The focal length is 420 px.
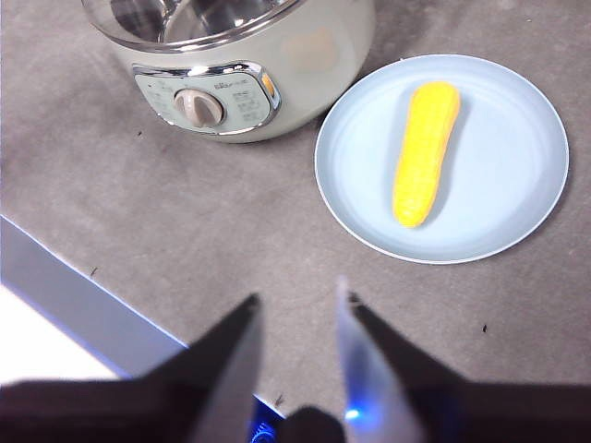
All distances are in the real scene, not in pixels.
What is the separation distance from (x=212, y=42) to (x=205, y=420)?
0.924 feet

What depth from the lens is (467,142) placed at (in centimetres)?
36.7

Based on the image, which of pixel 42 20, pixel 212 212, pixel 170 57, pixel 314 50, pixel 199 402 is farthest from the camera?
pixel 42 20

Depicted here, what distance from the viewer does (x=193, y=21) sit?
0.448 meters

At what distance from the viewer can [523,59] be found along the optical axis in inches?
15.52

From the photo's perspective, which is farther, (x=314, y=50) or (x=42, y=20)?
(x=42, y=20)

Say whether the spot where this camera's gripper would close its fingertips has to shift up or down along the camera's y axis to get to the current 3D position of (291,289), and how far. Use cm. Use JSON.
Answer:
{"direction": "down", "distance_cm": 3.3}

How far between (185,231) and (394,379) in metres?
0.342

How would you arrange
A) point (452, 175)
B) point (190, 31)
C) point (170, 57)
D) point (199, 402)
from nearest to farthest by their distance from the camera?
point (199, 402) < point (170, 57) < point (452, 175) < point (190, 31)

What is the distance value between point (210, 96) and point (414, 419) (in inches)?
12.12

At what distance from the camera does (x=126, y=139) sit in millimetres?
461

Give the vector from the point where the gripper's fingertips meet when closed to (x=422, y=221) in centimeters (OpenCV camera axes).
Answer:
(9.6, -2.4, 19.9)

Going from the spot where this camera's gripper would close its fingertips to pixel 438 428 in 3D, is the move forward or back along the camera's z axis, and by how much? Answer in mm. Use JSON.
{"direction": "back", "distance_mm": 71}

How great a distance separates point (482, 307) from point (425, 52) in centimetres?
26.1

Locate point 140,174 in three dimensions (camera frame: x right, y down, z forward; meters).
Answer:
(-0.169, -0.047, 0.436)

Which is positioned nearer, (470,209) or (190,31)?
(470,209)

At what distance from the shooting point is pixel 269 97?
339 mm

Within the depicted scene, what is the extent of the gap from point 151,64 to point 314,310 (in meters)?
0.232

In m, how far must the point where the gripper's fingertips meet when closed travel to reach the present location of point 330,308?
0.209

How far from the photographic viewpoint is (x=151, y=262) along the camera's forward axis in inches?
15.36

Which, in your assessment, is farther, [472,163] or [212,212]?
[212,212]

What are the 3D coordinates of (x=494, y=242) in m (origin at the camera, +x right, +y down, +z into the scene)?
(0.147, 0.017, 0.322)

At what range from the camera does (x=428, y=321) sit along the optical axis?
31.7 centimetres

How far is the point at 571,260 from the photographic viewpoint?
1.027 feet

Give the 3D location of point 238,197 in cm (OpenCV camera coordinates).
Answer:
(-6.2, -2.2, 40.0)

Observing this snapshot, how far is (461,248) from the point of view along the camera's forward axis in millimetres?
327

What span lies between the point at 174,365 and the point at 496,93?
1.240 ft
